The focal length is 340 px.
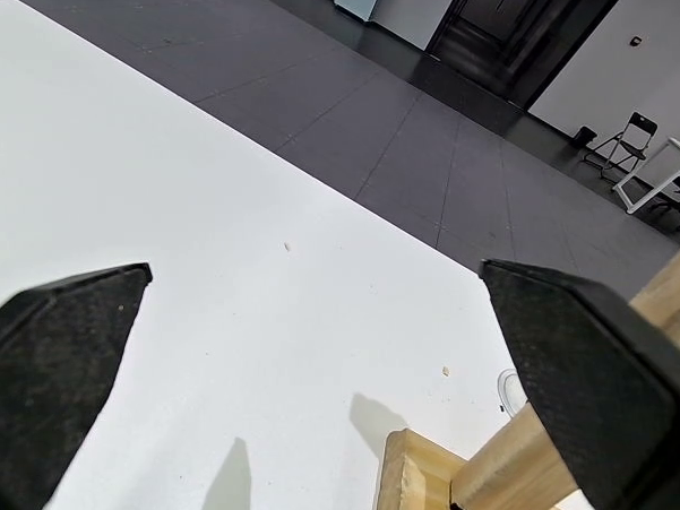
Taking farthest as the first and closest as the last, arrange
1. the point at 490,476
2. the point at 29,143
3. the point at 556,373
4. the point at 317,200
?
the point at 317,200 > the point at 29,143 > the point at 490,476 > the point at 556,373

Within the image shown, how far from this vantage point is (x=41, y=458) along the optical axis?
2.30 inches

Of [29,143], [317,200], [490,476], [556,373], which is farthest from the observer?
[317,200]

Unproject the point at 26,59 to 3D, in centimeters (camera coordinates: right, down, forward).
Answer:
(-30.9, -19.3, 32.6)

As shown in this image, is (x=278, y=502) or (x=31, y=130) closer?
(x=278, y=502)

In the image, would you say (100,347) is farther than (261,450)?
No

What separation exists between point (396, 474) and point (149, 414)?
0.13 meters

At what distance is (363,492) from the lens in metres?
0.19

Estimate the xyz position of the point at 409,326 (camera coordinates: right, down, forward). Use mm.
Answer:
(59, 61, 294)

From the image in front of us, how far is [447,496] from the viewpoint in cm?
18.8

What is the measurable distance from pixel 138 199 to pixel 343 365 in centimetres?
20.1

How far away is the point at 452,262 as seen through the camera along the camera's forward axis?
39.2 centimetres

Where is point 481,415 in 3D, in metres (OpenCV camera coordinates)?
(0.108, 0.123, 0.263)

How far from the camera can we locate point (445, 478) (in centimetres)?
19.4

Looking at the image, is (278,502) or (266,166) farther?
(266,166)

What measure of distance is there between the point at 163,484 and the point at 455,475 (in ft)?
0.50

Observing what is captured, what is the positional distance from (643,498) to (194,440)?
17.8 centimetres

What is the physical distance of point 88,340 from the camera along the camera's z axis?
0.07 metres

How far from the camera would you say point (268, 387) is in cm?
20.4

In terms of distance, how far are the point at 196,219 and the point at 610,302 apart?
0.27 meters

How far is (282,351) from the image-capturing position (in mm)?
225

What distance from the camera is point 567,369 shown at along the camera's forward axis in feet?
0.21

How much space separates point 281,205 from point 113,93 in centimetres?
20.5
